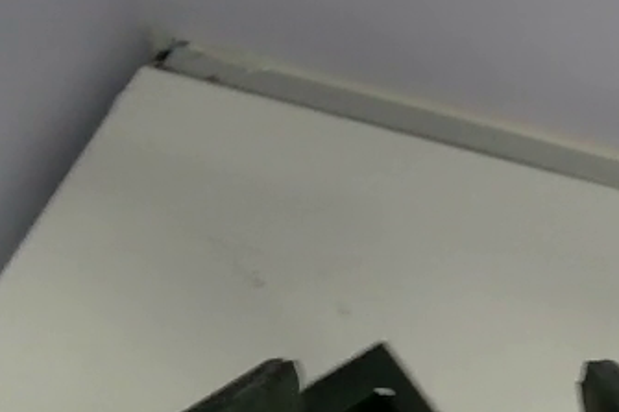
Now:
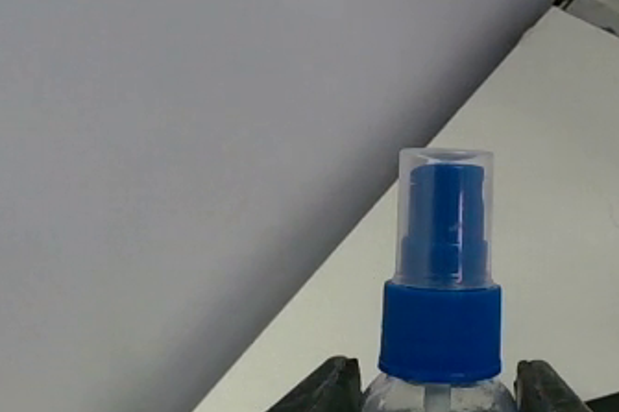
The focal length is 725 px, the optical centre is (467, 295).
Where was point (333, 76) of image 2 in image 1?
out of view
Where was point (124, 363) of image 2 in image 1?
out of view
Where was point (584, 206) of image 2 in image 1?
[208, 261]
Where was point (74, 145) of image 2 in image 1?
out of view
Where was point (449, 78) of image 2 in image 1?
[41, 160]
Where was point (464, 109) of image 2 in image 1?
[62, 190]
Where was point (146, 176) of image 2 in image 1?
out of view
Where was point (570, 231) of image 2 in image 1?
[196, 291]
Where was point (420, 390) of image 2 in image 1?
out of view
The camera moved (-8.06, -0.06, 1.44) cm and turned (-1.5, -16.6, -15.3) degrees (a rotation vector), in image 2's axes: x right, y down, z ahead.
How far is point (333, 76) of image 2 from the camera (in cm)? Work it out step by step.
Match in image 1: out of view, so can't triangulate
Depth ≈ 35.2 cm
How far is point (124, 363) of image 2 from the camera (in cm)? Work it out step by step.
Match in image 1: out of view, so can't triangulate
Depth ≈ 32.8 cm
